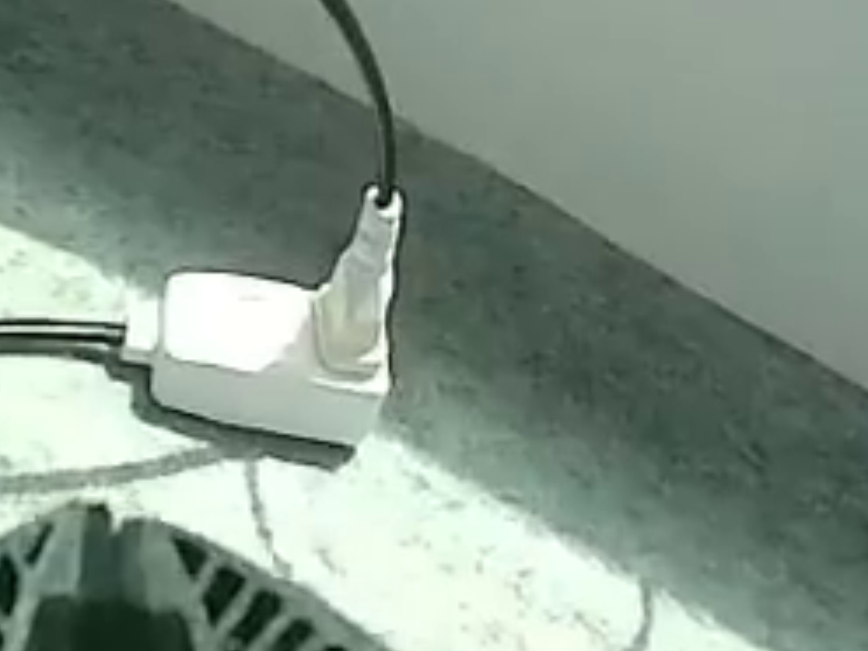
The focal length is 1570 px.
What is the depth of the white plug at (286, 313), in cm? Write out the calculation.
Real span ~ 5.4 cm
Edges: (144, 303), (385, 320)
Apparent span = sqrt((385 - 144)**2 + (320 - 303)**2) = 242 px
Depth = focal length * real span / apparent span = 1570 * 5.4 / 242 = 35.0 cm
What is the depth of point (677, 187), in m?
0.42
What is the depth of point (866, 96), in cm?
39.0
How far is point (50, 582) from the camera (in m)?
0.11
